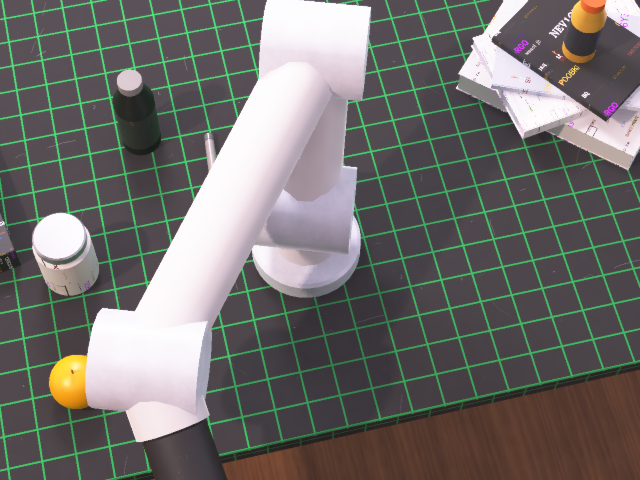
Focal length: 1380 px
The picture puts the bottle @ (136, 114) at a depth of 5.5 ft.
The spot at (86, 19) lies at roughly 6.1 ft from the camera.
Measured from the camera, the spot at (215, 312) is 4.6 ft away.
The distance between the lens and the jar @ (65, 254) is 5.2 ft.
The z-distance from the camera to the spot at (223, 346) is 5.4 ft.
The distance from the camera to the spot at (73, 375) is 5.2 ft.
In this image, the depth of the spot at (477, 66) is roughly 5.9 ft.
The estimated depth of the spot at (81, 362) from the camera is 5.2 ft.
